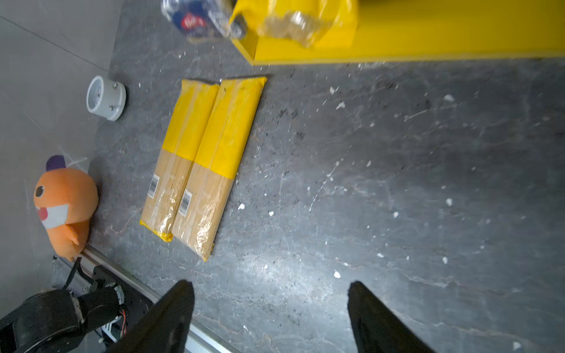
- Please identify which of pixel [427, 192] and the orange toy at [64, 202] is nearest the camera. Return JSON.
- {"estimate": "pixel [427, 192]"}
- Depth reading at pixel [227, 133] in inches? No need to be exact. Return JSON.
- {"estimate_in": 12}
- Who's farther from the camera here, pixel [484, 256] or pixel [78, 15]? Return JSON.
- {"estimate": "pixel [78, 15]"}
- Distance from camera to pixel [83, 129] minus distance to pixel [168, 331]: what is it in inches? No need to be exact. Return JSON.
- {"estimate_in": 19}
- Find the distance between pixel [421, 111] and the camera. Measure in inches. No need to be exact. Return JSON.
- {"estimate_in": 9}
